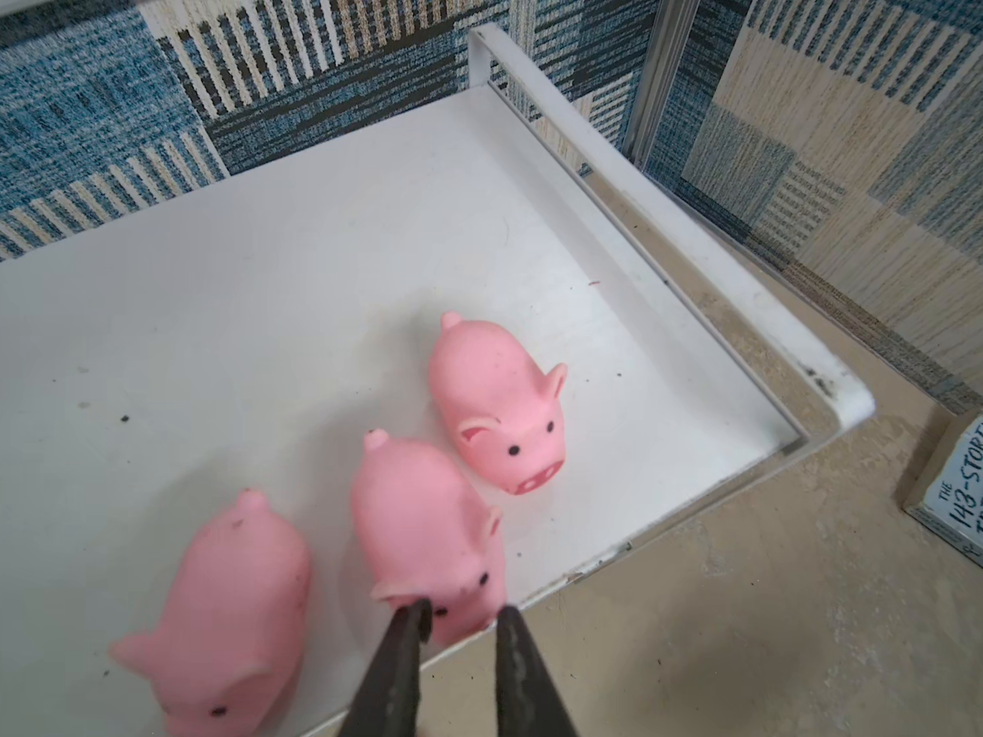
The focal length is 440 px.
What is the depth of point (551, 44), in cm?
51.1
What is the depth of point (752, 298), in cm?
12.3
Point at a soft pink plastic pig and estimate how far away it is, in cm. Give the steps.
Location: (220, 654)
Edge pixels: (173, 581), (295, 673)
Apparent size = √((295 - 173)² + (673 - 581)²) = 153 px
Actual size ≈ 3.3 cm
Depth = focal length × actual size / apparent size = 440 × 3.3 / 153 = 9.5 cm
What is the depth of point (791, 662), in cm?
38.4
